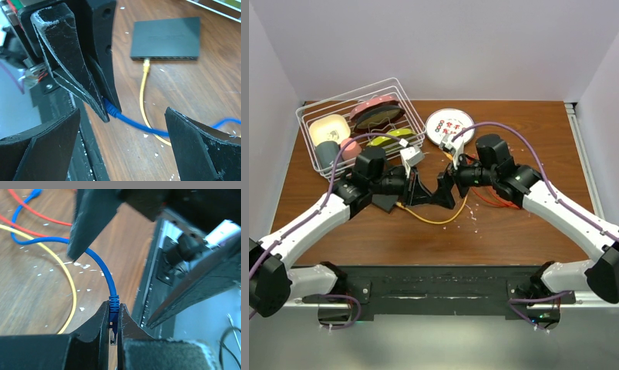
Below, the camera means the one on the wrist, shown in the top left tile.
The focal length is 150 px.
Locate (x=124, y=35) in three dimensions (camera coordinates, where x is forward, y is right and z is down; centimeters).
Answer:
(41.8, 0.4, -16.2)

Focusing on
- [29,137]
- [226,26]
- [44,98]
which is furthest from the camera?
[44,98]

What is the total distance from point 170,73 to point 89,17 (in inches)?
11.45

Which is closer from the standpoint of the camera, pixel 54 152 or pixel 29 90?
pixel 54 152

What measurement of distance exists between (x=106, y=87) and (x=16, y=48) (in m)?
0.324

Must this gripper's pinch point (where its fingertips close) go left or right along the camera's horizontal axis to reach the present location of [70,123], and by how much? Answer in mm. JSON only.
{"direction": "left", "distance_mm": 42}

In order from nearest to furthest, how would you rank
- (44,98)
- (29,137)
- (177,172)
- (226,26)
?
(29,137) < (177,172) < (226,26) < (44,98)

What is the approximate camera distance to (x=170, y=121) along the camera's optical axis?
0.428 ft

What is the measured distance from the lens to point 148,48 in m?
0.360

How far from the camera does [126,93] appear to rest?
14.98 inches

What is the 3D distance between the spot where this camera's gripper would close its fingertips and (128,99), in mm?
227

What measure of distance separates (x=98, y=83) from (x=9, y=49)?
310 millimetres

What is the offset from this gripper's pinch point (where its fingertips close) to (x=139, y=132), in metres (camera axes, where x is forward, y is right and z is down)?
(0.202, 0.040, 0.075)

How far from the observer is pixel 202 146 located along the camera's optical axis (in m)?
0.078

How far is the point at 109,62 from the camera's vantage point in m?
0.137

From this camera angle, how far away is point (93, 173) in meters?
0.364

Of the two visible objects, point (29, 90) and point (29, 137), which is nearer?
point (29, 137)

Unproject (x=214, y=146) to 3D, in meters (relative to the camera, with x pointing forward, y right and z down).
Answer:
(0.068, 0.042, 0.025)

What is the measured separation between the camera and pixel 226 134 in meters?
0.080

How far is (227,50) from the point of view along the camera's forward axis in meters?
0.329

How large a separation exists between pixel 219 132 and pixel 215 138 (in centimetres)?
1.8

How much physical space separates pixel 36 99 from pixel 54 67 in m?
0.379

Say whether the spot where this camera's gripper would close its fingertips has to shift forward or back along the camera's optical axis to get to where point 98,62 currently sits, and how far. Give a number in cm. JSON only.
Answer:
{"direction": "back", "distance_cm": 2.0}

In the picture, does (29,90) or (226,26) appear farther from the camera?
(29,90)

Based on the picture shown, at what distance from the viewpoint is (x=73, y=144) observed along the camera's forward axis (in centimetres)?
12.8

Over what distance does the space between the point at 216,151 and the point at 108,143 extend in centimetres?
32.7

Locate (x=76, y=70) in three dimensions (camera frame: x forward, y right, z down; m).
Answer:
(0.115, -0.036, -0.018)
